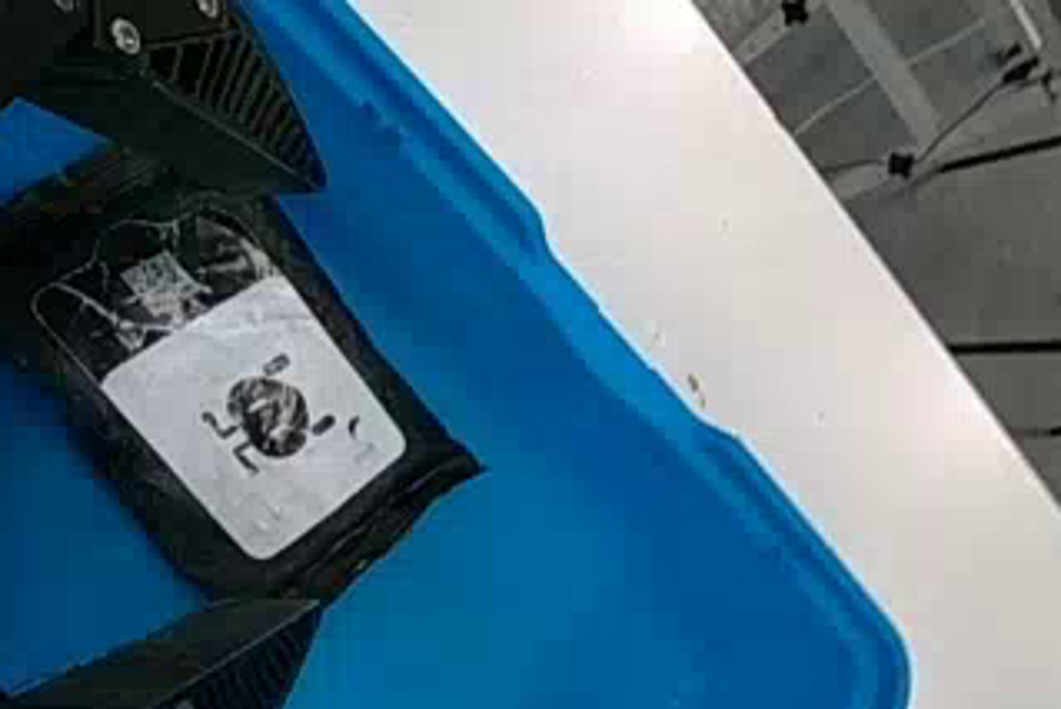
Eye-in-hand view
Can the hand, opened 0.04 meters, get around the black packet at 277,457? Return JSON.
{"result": false}
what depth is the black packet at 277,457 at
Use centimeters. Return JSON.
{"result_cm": 20.5}
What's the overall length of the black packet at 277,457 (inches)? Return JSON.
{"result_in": 5.3}
